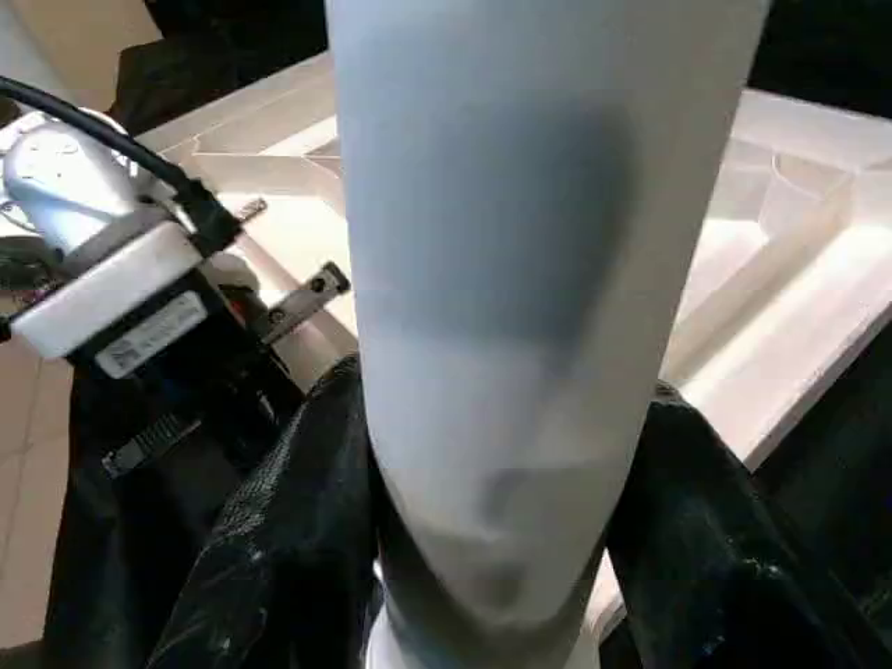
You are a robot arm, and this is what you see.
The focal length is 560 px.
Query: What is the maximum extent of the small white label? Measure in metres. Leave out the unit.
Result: 0.035
